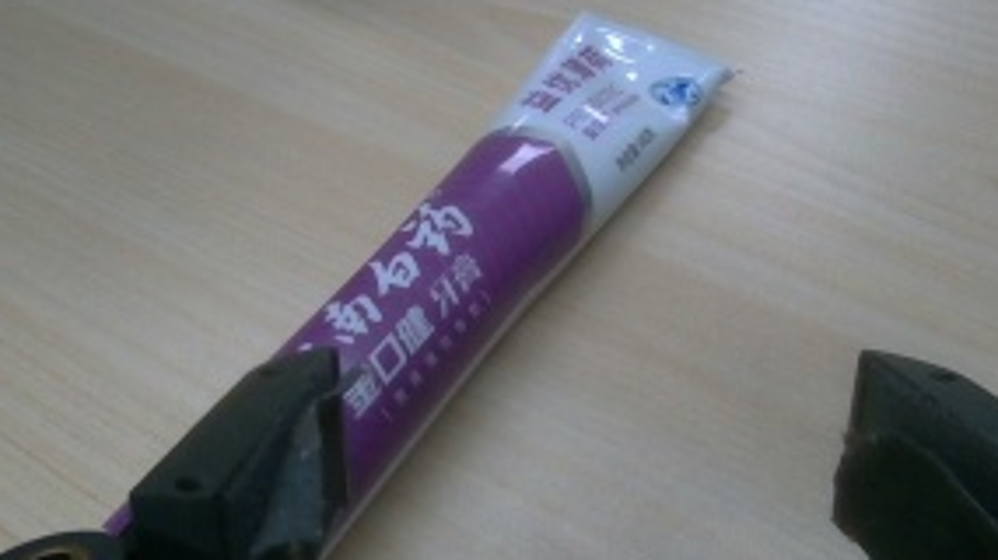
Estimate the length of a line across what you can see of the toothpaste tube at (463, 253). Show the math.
Physical span ≈ 2.8 cm
Edges: (414, 211), (522, 304)
Span in the image = √((522 - 414)² + (304 - 211)²) = 143 px
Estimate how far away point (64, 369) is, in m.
0.16
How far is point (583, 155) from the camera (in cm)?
16.3
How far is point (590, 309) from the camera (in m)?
0.17
